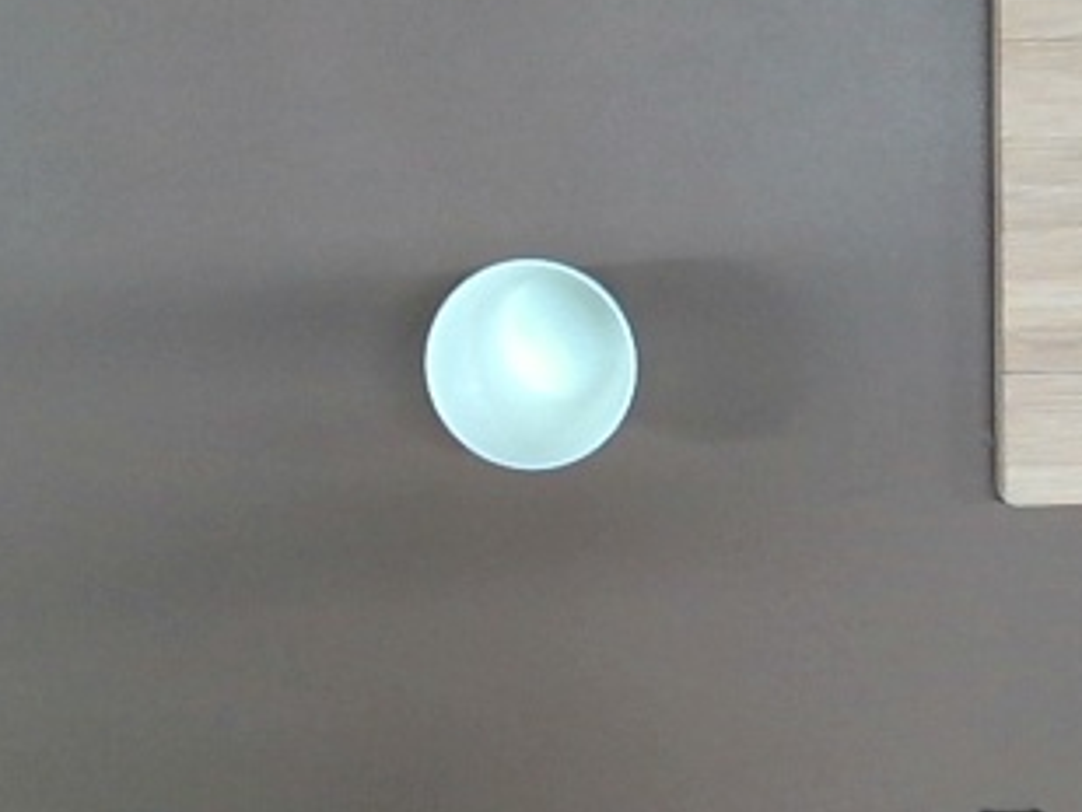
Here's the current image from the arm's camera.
In reality, the cup at (530, 344) is 8 centimeters wide.
